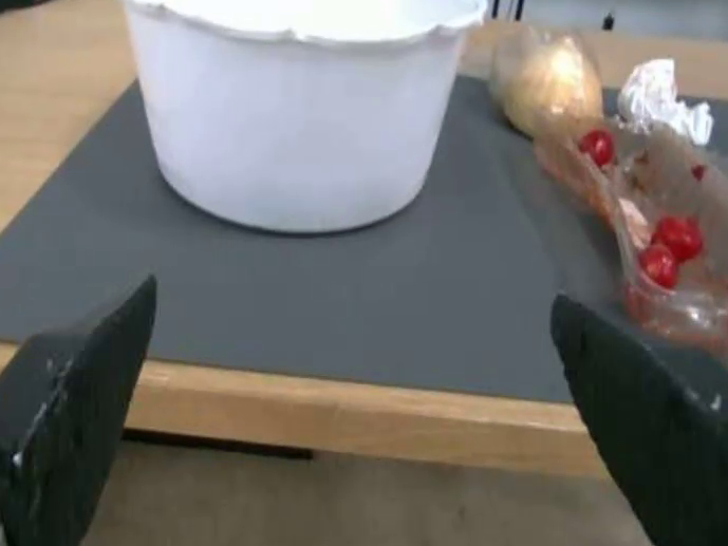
Question: The spot at column 353, row 6 — depth? Report lengths in m.
Answer: 0.427 meters.

Question: Give me the depth of the spot at column 220, row 64. Report lengths in m.
Answer: 0.250 meters.

Question: Looking at this photo, what's the depth of the spot at column 383, row 430? Report lengths in m.
Answer: 0.226 meters.

Question: Give me the range from the camera to the spot at column 675, row 497. Report lengths in m.
Answer: 0.092 meters.

